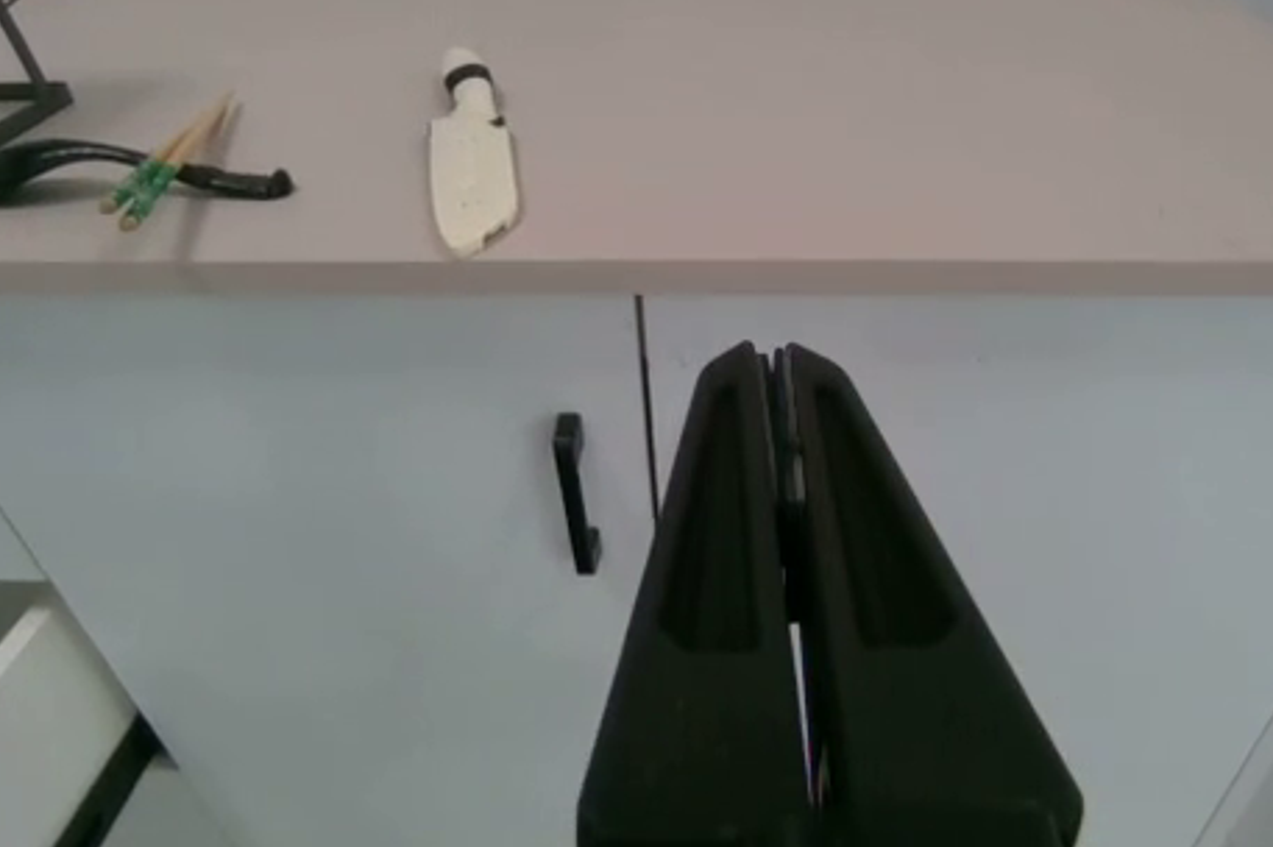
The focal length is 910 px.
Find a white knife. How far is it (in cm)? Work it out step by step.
Position in the image: (474, 190)
Endpoints: (429, 156), (510, 147)
Apparent span = sqrt((510 - 429)**2 + (156 - 147)**2) = 81 px
Real span ~ 4.2 cm
Depth = focal length * real span / apparent span = 910 * 4.2 / 81 = 47.2 cm
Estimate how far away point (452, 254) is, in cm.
43.3
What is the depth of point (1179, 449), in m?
0.498
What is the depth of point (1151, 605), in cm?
58.6
